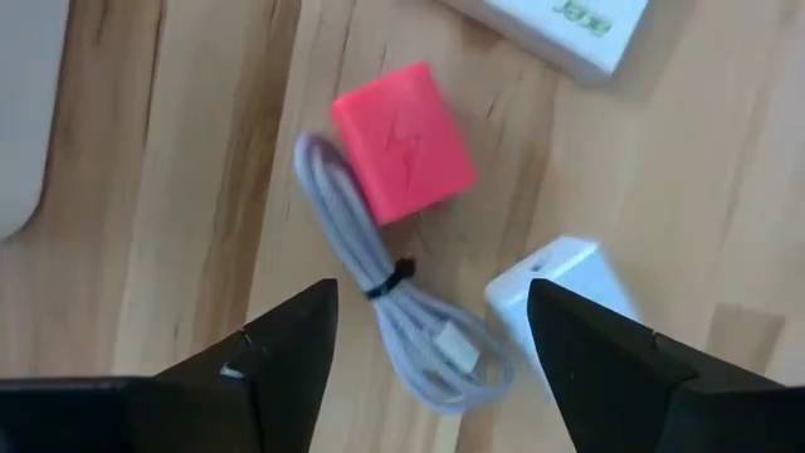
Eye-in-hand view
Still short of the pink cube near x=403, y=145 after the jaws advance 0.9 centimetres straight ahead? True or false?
true
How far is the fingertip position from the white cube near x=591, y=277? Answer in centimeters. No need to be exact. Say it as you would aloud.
five centimetres
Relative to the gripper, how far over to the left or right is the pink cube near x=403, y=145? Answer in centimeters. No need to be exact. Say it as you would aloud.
left by one centimetre
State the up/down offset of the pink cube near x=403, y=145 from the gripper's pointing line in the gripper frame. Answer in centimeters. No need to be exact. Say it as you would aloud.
up by four centimetres
